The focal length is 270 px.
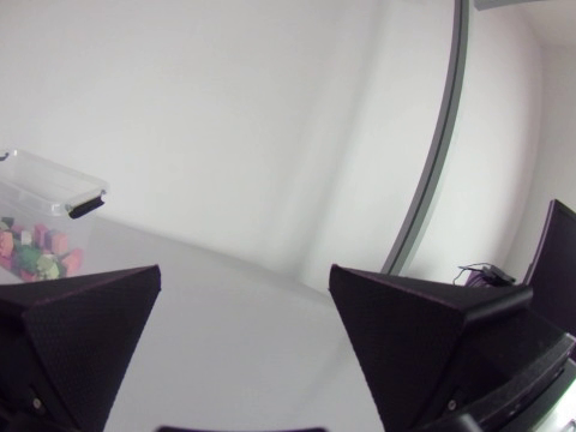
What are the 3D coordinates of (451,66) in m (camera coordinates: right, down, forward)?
(0.495, -0.414, 0.600)

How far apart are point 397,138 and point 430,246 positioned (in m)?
0.50

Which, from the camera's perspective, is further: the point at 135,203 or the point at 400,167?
the point at 400,167

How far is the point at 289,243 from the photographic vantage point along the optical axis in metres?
0.86

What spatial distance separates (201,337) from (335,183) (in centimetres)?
60.3

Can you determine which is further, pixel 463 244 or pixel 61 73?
pixel 463 244

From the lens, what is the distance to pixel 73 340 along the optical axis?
43 millimetres

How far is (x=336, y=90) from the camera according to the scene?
75.5cm

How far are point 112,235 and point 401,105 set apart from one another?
3.221ft

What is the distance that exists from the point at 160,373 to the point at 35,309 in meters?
0.36

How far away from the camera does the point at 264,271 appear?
78.3 centimetres

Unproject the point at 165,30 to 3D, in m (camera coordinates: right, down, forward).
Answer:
(-0.319, -0.509, 0.564)

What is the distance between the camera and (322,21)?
67.7 cm

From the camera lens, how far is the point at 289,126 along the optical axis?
2.455 ft

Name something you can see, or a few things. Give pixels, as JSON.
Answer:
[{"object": "container", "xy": [9, 180]}]

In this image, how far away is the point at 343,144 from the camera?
0.81 m

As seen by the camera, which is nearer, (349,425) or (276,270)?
(349,425)

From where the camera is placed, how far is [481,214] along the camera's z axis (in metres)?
1.14
